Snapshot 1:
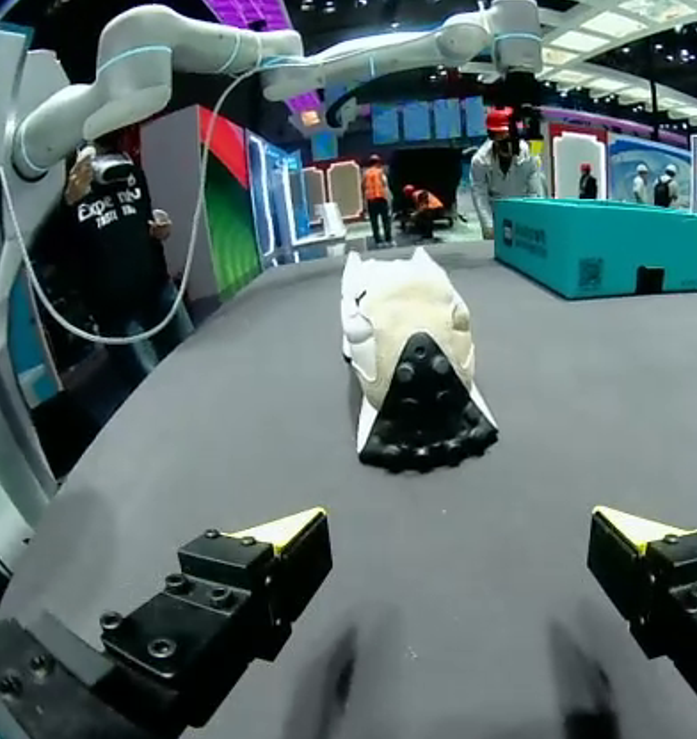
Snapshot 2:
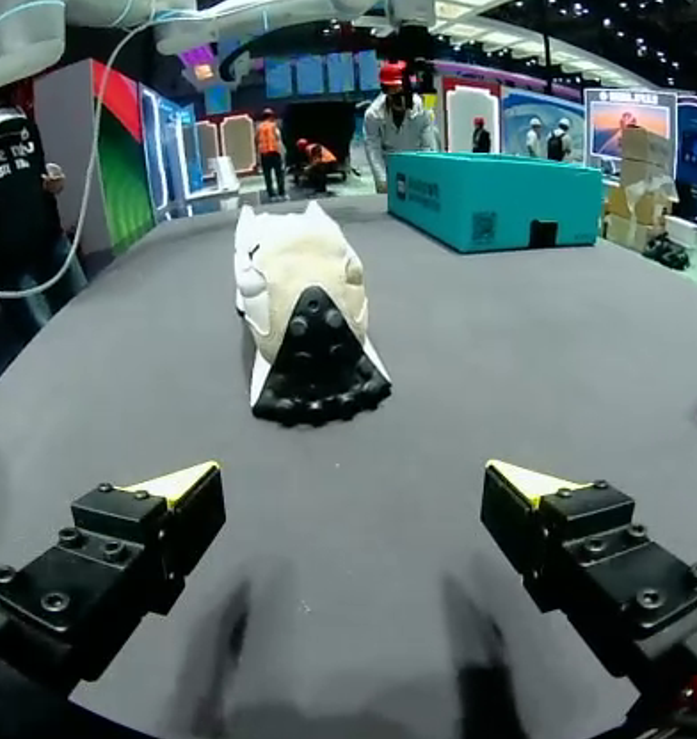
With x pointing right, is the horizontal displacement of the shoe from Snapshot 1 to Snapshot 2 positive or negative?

Negative

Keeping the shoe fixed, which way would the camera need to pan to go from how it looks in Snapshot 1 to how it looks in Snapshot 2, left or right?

Right

